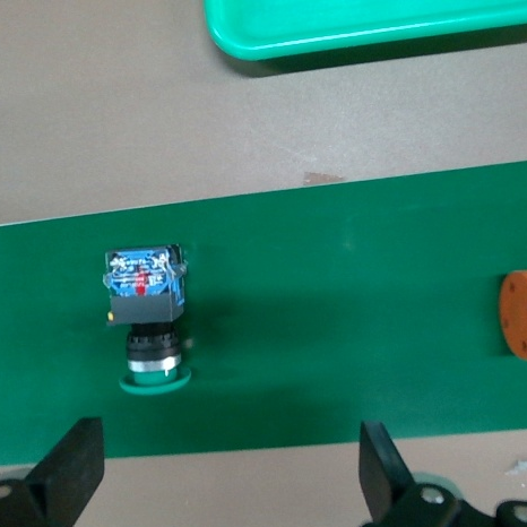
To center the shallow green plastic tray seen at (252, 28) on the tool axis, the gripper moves 0.2in to the right and 8.2in up.
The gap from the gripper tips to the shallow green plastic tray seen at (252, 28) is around 10.3in.
